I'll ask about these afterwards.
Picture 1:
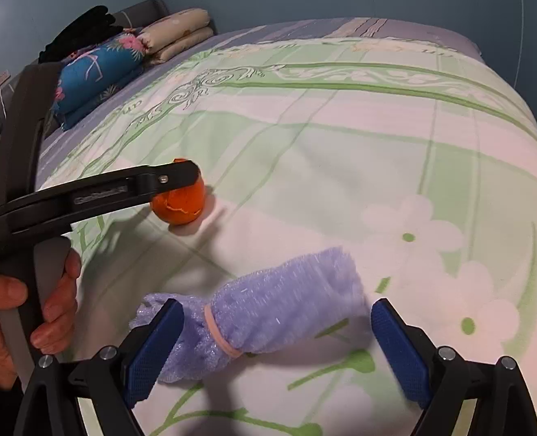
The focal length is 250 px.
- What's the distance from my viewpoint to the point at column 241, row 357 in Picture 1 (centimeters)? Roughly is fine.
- The range from the camera to the point at column 241, row 357 in Picture 1 is 12 cm.
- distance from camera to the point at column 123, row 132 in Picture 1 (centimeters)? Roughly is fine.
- The point at column 123, row 132 in Picture 1 has a depth from the camera of 44 cm.
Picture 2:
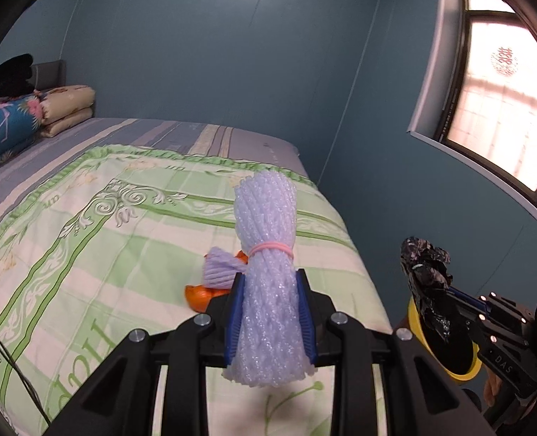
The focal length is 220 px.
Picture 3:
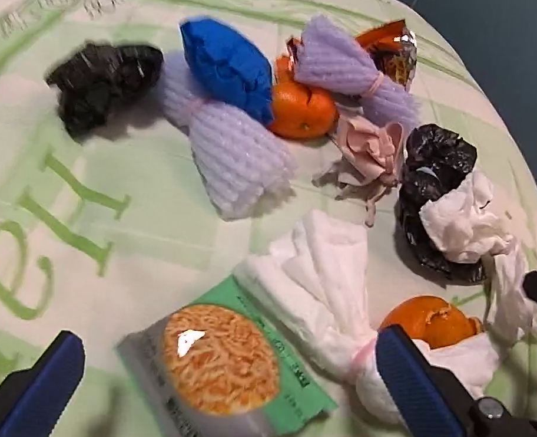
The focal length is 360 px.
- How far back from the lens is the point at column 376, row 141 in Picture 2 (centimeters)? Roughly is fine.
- Relative to the camera, the point at column 376, row 141 in Picture 2 sits at a depth of 105 cm.
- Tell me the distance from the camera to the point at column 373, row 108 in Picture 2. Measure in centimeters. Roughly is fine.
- The point at column 373, row 108 in Picture 2 lies at roughly 110 cm from the camera.
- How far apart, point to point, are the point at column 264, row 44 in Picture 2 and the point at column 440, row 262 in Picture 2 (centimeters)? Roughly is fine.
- The point at column 264, row 44 in Picture 2 and the point at column 440, row 262 in Picture 2 are 165 cm apart.
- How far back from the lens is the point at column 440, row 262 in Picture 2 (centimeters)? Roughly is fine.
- The range from the camera to the point at column 440, row 262 in Picture 2 is 18 cm.
